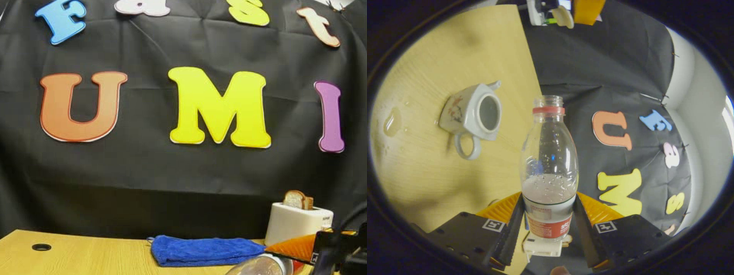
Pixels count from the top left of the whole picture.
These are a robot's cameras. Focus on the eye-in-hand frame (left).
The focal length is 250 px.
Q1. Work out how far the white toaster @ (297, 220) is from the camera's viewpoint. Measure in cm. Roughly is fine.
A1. 59 centimetres

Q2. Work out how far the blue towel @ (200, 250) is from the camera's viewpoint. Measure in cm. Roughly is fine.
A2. 56 centimetres

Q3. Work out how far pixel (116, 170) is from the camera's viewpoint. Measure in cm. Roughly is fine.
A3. 72 centimetres

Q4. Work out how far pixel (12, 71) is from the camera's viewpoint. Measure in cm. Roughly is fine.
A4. 75 centimetres

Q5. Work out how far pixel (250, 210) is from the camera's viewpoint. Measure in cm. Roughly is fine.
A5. 76 centimetres

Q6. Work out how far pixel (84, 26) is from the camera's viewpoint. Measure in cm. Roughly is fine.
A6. 89 centimetres

